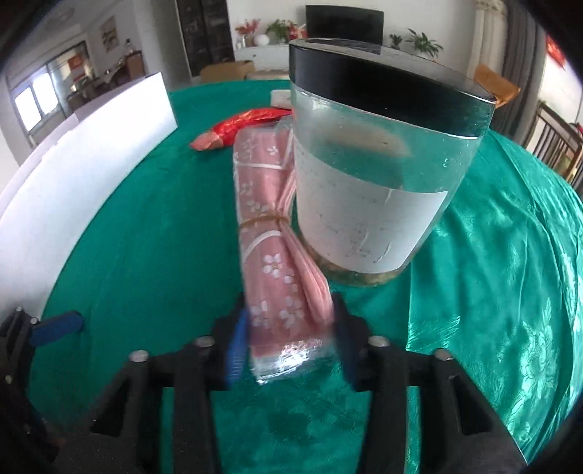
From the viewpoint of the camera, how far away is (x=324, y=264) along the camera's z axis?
12.4cm

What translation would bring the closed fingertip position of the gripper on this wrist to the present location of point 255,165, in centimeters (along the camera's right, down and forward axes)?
(-2.4, -8.8, 1.8)

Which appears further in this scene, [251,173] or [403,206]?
[251,173]

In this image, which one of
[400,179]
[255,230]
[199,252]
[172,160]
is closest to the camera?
[400,179]

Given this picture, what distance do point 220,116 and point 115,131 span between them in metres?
0.150

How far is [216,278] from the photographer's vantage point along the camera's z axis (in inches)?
5.17

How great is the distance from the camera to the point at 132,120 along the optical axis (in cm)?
19.8

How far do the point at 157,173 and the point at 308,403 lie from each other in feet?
0.796

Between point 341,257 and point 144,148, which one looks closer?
point 341,257

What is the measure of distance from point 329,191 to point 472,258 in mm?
136

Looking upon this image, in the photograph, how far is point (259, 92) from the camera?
327mm

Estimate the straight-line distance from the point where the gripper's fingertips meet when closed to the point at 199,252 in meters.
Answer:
0.069

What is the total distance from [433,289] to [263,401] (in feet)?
0.395

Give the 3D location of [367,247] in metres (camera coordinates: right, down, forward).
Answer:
(0.035, 0.003, 0.096)

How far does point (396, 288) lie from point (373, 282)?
0.018 m

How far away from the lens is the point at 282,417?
0.086 meters

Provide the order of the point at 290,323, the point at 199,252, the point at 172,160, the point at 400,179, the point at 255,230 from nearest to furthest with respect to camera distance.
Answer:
1. the point at 400,179
2. the point at 290,323
3. the point at 255,230
4. the point at 199,252
5. the point at 172,160

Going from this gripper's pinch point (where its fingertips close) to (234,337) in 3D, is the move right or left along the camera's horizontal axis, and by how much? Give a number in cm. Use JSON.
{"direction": "left", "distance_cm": 2.3}

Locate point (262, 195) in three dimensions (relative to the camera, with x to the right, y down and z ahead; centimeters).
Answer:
(-1.6, -2.7, 13.4)

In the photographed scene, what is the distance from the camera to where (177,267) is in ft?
0.448

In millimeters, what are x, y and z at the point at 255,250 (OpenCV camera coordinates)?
(-18, 5, 115)

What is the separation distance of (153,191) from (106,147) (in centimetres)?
10.3

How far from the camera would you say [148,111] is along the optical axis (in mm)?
213

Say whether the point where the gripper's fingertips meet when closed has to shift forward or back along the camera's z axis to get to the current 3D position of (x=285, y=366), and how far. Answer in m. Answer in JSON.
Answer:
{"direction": "back", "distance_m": 0.039}

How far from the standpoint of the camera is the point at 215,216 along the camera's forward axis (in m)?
0.160

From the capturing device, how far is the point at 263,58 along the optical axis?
2.025 m

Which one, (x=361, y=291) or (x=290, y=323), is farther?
(x=361, y=291)
